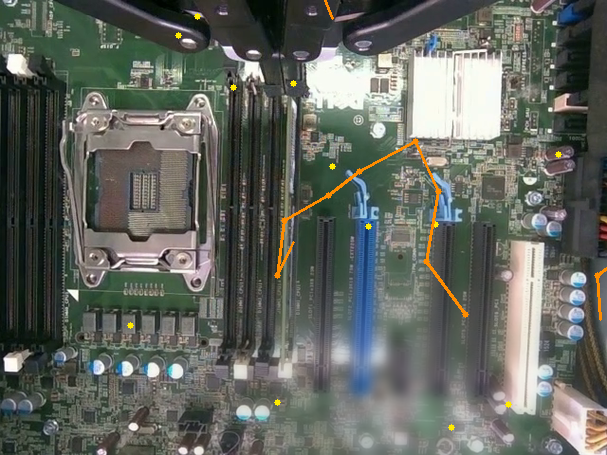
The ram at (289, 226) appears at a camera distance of 19.3 centimeters.
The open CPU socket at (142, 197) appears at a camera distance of 19.4 centimeters.
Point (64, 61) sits 19.5 centimeters from the camera.
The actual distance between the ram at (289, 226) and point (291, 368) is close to 7.0 centimeters.
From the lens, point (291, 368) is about 18.1 centimeters away.
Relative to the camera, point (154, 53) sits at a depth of 19.5 centimeters.
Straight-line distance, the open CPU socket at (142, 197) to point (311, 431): 15.4 centimeters.
